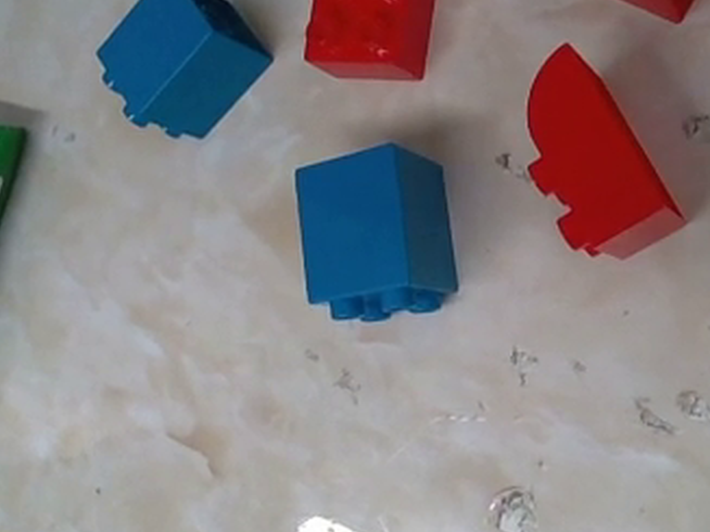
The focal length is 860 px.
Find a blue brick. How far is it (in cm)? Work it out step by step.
Location: (183, 55)
Opposite edges: (129, 119), (228, 3)
Span in pixels = √((228 - 129)² + (119 - 3)²) = 153 px
Actual span ≈ 5.1 cm
Depth = focal length × actual span / span in pixels = 860 × 5.1 / 153 = 28.7 cm
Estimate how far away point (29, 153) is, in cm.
33.5
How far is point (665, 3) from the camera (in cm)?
21.5
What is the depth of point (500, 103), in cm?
24.7
